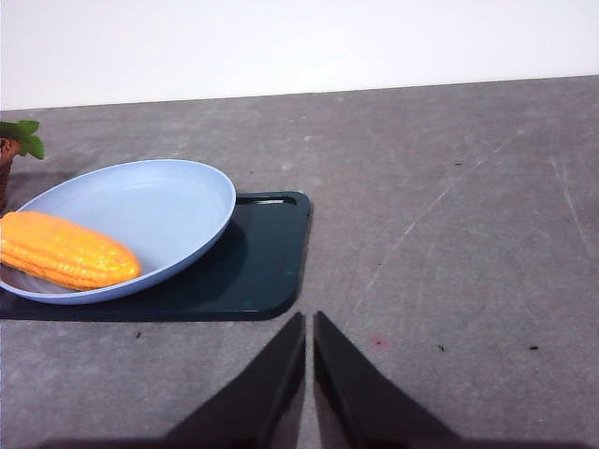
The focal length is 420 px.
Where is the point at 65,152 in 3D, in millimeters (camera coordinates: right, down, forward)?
(-328, -97, 577)

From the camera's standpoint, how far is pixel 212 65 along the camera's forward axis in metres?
0.693

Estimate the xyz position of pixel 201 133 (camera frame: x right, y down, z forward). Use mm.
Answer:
(-148, -127, 596)

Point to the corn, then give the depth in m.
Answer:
(65, 251), 0.298 m

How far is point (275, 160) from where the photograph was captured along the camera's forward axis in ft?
1.640

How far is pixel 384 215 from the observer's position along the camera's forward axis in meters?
0.381

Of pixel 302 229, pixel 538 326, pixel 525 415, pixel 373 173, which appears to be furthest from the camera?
pixel 373 173

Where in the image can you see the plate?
(160,200)

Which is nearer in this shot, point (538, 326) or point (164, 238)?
point (538, 326)

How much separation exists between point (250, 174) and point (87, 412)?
0.292 metres

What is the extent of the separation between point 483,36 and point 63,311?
65.1 centimetres

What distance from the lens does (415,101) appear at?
0.630 m

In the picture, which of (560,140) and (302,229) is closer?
(302,229)

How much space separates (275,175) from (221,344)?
236 millimetres

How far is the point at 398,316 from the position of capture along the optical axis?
28.0 centimetres

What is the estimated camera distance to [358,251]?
342 millimetres

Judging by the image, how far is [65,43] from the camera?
2.264 feet

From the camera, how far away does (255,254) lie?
34.6 centimetres

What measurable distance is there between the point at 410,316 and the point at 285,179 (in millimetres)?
230
